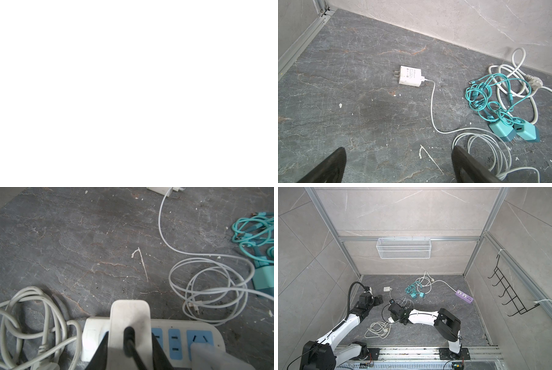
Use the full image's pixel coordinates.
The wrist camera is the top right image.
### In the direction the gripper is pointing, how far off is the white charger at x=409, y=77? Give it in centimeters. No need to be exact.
21 cm

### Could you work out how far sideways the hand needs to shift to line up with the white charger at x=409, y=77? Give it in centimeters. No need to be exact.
3 cm right

